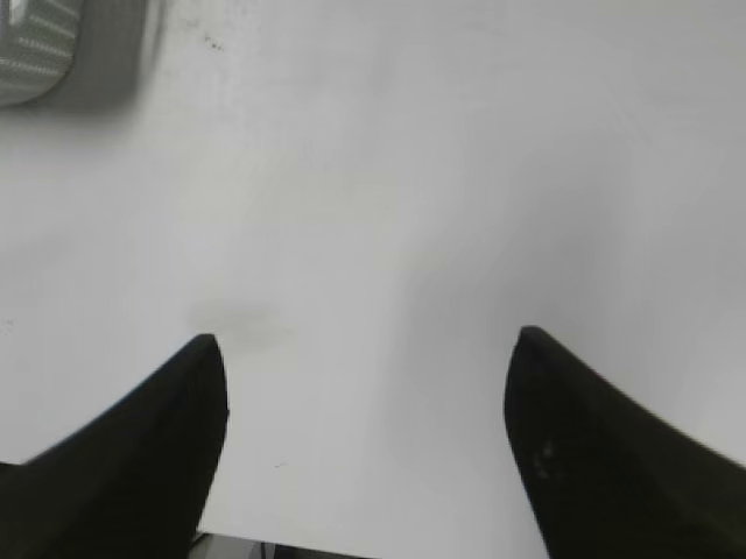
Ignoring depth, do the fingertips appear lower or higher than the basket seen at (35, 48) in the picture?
Lower.
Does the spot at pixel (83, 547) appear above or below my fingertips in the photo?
Below.
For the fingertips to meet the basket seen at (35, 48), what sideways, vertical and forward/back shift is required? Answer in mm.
151 millimeters left, 52 millimeters up and 188 millimeters forward.
